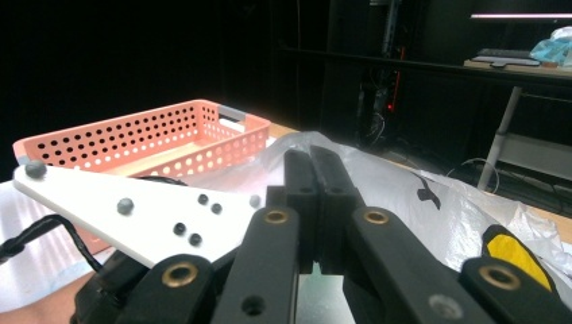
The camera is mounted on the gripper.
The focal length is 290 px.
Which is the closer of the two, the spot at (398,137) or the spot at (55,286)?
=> I'd say the spot at (55,286).
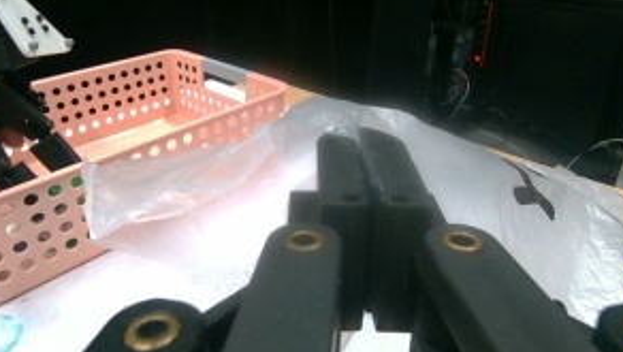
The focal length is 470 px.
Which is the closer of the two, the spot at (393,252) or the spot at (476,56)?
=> I'd say the spot at (393,252).
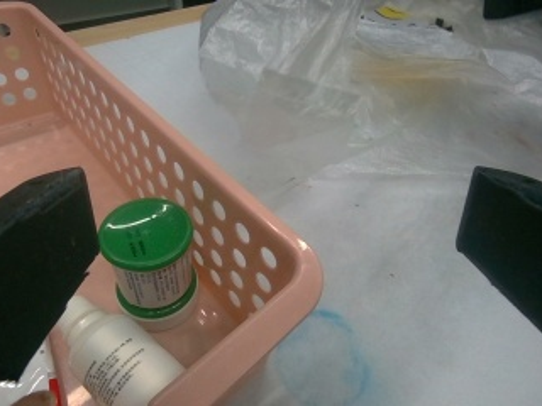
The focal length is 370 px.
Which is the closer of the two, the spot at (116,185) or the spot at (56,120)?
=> I'd say the spot at (116,185).
